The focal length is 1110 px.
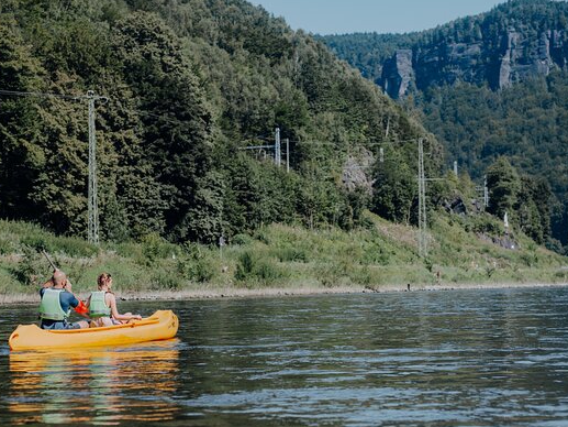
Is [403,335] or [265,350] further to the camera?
[403,335]

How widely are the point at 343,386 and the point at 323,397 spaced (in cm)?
169

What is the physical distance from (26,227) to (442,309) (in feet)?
110

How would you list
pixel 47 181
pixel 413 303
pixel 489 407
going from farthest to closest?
pixel 47 181 → pixel 413 303 → pixel 489 407

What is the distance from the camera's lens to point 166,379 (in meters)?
23.1

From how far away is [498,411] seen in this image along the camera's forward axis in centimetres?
1761

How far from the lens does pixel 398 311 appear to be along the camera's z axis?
52054 mm

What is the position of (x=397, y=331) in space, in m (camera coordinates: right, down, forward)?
(3.84, 4.01, 37.50)

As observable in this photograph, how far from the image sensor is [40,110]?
258 feet

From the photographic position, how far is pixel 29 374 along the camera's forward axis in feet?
80.8

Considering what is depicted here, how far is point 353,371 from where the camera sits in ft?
79.4

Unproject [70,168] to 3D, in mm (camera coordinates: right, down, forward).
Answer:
(-14899, -3110, 77922)

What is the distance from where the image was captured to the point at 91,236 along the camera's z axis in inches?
2840

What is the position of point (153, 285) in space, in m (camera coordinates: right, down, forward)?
(-8.33, 4.59, 70.80)

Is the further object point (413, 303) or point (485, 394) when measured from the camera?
point (413, 303)

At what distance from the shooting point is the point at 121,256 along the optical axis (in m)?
73.4

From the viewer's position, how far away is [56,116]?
7968cm

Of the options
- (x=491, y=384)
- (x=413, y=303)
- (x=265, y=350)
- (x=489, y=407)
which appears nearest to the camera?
(x=489, y=407)

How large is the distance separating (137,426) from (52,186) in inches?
2461

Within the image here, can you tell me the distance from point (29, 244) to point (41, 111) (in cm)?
1363

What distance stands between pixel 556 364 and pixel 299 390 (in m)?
7.23

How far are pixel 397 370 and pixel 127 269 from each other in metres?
48.3

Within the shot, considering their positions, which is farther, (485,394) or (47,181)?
(47,181)
